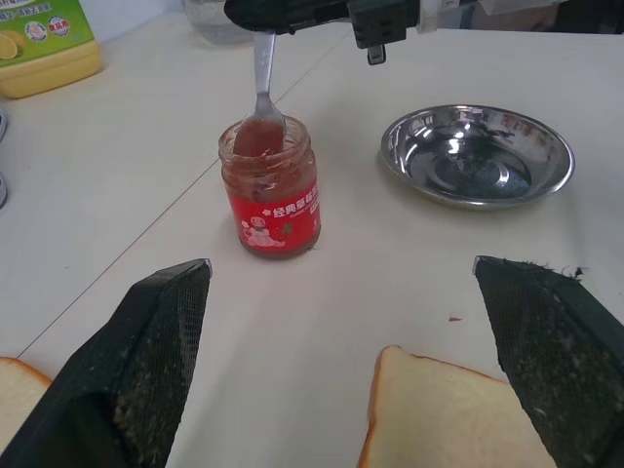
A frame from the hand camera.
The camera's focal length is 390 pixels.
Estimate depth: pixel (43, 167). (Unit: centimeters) ~37.5 centimeters
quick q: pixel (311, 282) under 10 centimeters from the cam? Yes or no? no
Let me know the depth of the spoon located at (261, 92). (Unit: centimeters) ~22.7 centimeters
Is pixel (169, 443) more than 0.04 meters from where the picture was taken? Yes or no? yes
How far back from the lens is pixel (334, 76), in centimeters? ~47.7 centimeters
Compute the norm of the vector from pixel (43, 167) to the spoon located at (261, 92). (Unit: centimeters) ~27.7 centimeters
